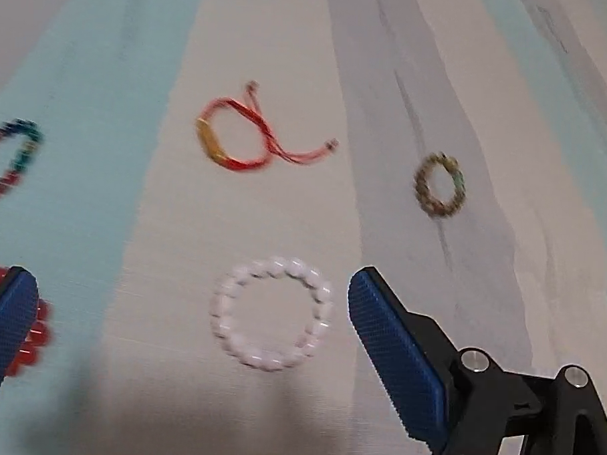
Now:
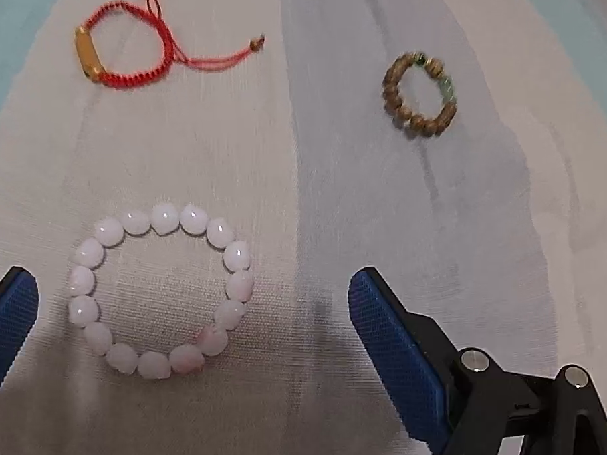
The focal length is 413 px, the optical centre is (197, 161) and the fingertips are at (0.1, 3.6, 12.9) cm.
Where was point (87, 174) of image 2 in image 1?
[220, 232]
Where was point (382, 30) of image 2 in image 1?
[415, 131]
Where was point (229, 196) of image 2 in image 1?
[318, 252]
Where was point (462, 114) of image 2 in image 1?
[469, 199]
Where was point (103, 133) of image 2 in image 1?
[227, 203]
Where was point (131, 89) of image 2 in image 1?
[244, 172]
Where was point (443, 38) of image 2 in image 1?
[459, 139]
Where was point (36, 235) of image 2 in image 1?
[186, 273]
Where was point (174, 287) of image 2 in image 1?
[284, 310]
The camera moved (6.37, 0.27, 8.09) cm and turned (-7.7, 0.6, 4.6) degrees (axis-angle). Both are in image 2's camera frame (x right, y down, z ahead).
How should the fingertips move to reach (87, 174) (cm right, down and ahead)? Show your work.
Same point in image 1: (220, 232)
Lens distortion: small
Without the rotation = (220, 232) rotated by (7.7, -0.6, -4.6) degrees = (219, 174)
Parallax in x = 219 - 87 = 132 px
Pixels from centre = 219 - 197 = 22 px
Depth = (focal length * move right - pixels from centre * move ahead) / parallax = (413 * 6.37 - 22 * 8.09) / 132 = (2630.81 - 177.98) / 132 = 2452.83 / 132 = 18.6 cm
Right of the camera = (x - centre x) * depth / focal length = (87 - 197) * 18.6 / 413 = -5.0 cm
Down from the camera = (y - centre y) * depth / focal length = (174 - 161) * 18.6 / 413 = 0.6 cm
Offset = (right, down, depth) - fingertips = (-5.0, 0.6, 18.6) - (0.1, 3.6, 12.9) = (-5.1, -3.0, 5.7) cm
If I closed now, would that point be between the fingertips? no
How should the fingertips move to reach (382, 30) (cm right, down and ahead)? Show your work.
Same point in image 1: (415, 131)
Lens distortion: too large to triangulate
Estimated depth: about 23.7 cm
Right of the camera: about 11.9 cm
Down from the camera: about -8.5 cm
Offset = (right, down, depth) - fingertips = (11.9, -8.5, 23.7) - (0.1, 3.6, 12.9) = (11.8, -12.1, 10.8) cm
If I closed now, would that point be between the fingertips? no
